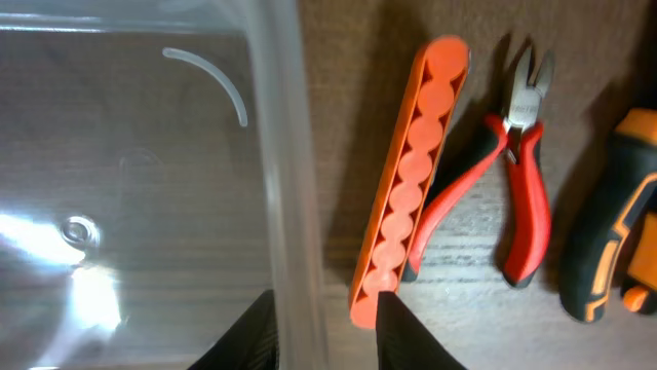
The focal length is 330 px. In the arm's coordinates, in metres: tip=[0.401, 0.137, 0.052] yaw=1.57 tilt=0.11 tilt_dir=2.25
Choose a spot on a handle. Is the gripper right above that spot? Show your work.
Handle: pixel (453, 184)
Going straight down, the gripper lands at: (314, 213)
Offset right in the picture ≈ 0.057 m
Offset up in the picture ≈ 0.017 m
Picture right, in the arm's axes = (cos(yaw), sin(yaw)) = (cos(1.57), sin(1.57)) = (0.001, 1.000)
Picture up, in the arm's axes = (-sin(yaw), cos(yaw)) = (-1.000, 0.001)
Move = offset right × picture right + offset up × picture up = 0.057 × (0.001, 1.000) + 0.017 × (-1.000, 0.001) = (-0.017, 0.057) m
Goal = tip + move = (0.401, 0.137) + (-0.017, 0.057) = (0.384, 0.194) m
Length of the move = √((-0.017)² + 0.057²) = 0.059 m
Lined up (within 0.02 m)? 0.059 ≥ 0.02, so no
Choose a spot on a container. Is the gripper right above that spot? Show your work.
Container: pixel (158, 207)
Going straight down, the gripper lands at: (314, 213)
Offset right in the picture ≈ -0.068 m
Offset up in the picture ≈ 0.005 m
Picture right, in the arm's axes = (cos(yaw), sin(yaw)) = (cos(1.57), sin(1.57)) = (0.001, 1.000)
Picture up, in the arm's axes = (-sin(yaw), cos(yaw)) = (-1.000, 0.001)
Move = offset right × picture right + offset up × picture up = -0.068 × (0.001, 1.000) + 0.005 × (-1.000, 0.001) = (-0.005, -0.068) m
Goal = tip + move = (0.401, 0.137) + (-0.005, -0.068) = (0.396, 0.069) m
Length of the move = √((-0.005)² + (-0.068)²) = 0.068 m
Lined up (within 0.02 m)? 0.068 ≥ 0.02, so no
